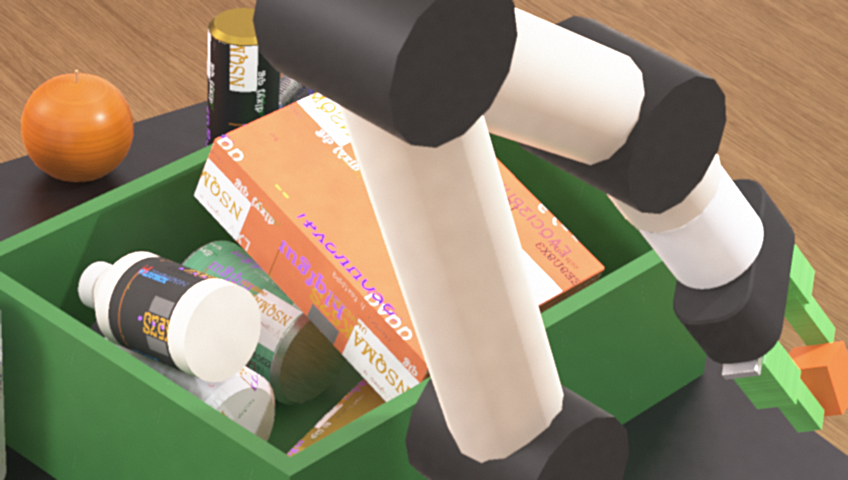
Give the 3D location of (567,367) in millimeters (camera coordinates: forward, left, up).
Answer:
(1750, -91, -81)

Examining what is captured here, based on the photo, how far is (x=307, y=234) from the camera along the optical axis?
1.74 metres

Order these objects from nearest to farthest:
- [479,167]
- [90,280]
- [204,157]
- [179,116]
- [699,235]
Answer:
1. [479,167]
2. [699,235]
3. [90,280]
4. [204,157]
5. [179,116]

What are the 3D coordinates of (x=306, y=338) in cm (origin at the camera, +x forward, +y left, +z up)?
(179.4, 7.6, -6.4)

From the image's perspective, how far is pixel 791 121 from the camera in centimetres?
362.7

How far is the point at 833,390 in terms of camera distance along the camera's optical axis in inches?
66.17

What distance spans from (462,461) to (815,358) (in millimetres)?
325

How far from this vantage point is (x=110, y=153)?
2022 mm

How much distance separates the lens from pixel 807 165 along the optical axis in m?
3.53

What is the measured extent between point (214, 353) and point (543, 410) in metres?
0.31

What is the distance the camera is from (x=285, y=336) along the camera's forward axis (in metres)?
1.78

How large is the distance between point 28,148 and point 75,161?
0.04 metres

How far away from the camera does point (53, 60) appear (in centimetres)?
365.9

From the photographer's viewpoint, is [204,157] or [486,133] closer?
[486,133]

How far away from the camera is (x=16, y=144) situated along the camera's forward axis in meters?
3.47

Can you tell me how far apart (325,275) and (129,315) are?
131mm

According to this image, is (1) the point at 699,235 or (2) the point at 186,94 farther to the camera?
(2) the point at 186,94
